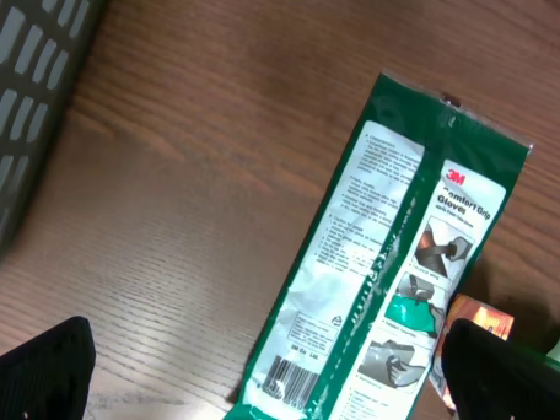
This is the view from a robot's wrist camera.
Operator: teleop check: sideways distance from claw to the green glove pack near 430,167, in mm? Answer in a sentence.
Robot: The lateral move that lines the hand up with the green glove pack near 430,167 is 129mm to the right.
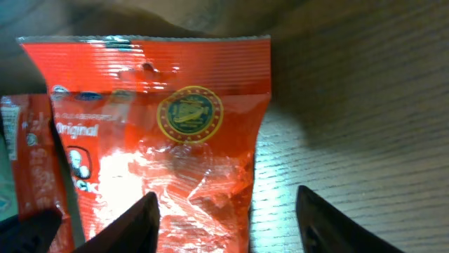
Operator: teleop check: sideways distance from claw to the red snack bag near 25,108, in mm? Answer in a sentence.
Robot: The lateral move that lines the hand up with the red snack bag near 25,108 is 119mm to the left.
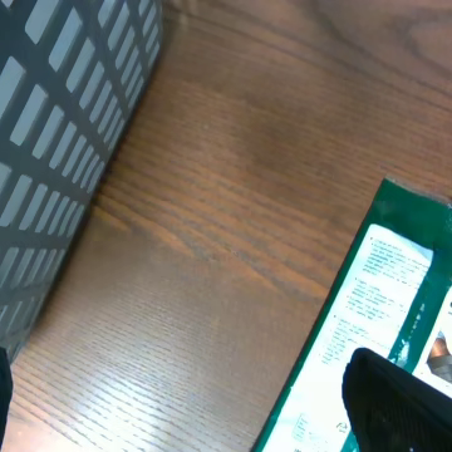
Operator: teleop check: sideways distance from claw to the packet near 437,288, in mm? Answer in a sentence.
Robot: The lateral move that lines the hand up with the packet near 437,288 is 202mm to the right.
